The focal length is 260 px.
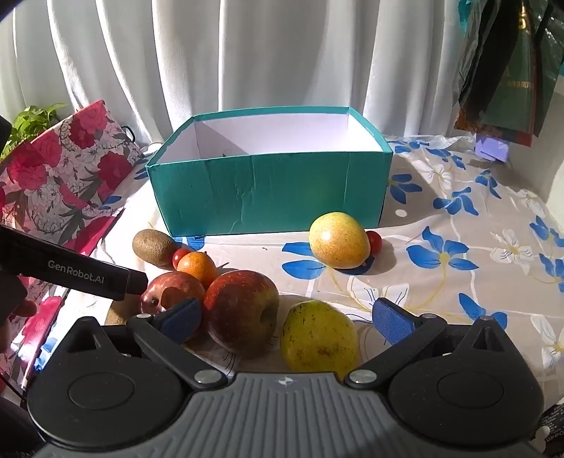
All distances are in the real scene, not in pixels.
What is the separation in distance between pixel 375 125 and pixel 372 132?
291 millimetres

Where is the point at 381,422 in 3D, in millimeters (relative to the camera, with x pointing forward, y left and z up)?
(40, -19, -37)

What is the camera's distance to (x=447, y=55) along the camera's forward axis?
0.410 meters

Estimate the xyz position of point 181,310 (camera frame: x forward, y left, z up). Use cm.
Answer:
(10.6, 4.5, -3.2)

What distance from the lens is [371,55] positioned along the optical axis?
0.465 meters

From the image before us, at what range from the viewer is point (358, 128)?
0.388 m

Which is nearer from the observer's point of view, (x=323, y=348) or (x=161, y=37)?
(x=323, y=348)

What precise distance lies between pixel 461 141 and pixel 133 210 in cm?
75.3

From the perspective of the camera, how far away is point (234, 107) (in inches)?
21.46

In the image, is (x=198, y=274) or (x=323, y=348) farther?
(x=198, y=274)

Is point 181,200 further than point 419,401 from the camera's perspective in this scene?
Yes

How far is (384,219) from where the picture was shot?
34.9 cm

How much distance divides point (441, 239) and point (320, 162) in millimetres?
198

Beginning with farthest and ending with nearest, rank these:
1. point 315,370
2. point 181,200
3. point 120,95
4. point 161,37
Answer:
point 120,95 → point 161,37 → point 181,200 → point 315,370

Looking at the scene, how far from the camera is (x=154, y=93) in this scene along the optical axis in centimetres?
52.6

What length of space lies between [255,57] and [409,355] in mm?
588

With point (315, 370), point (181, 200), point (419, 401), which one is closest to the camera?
point (419, 401)

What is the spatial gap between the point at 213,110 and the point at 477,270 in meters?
0.606

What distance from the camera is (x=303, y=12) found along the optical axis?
1.317 feet

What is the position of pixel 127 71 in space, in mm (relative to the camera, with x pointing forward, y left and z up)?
(448, 373, 392)

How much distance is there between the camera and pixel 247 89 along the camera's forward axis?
518 mm

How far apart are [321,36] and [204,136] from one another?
337 millimetres

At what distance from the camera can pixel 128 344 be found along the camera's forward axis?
0.075 m
